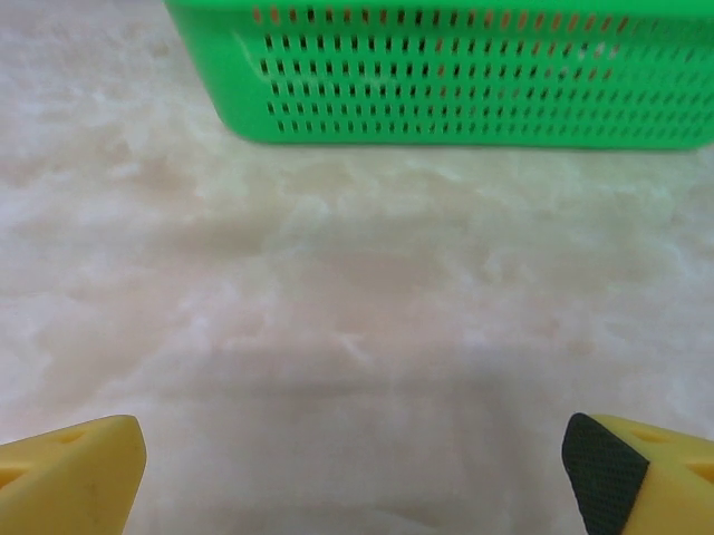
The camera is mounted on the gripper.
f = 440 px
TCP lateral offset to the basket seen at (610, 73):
4.7 inches right.
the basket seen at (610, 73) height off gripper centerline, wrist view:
2.7 inches up.
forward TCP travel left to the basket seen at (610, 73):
6.1 inches.
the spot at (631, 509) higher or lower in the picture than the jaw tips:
Lower.
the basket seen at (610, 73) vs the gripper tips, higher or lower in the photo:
Higher.
